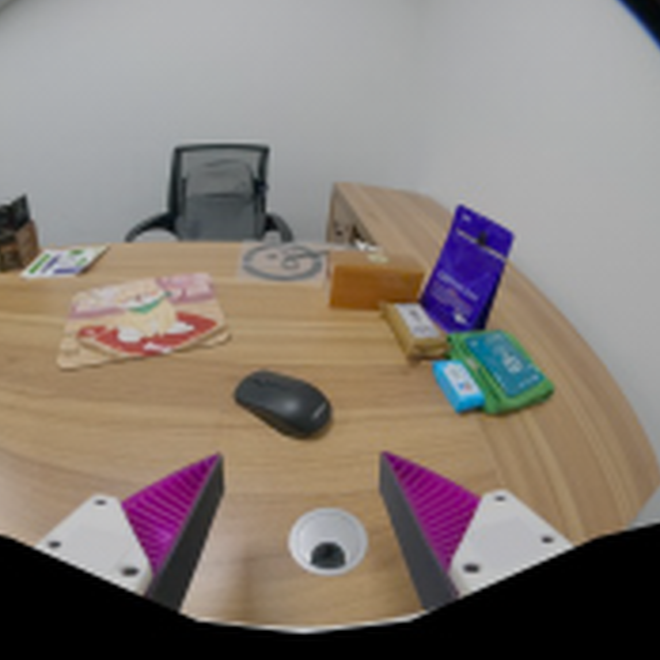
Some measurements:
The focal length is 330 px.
For this image, is the point at (252, 191) less than 300 centimeters away from the camera? Reply YES or NO.

YES.

For this image, is the point at (293, 85) less than 85 centimeters away from the camera? Reply YES or NO.

NO.

For this image, is the point at (441, 347) less than 90 centimeters away from the camera? Reply YES or NO.

YES.

For this image, is the point at (445, 540) less than 5 centimeters away from the camera? Reply YES or NO.

NO.

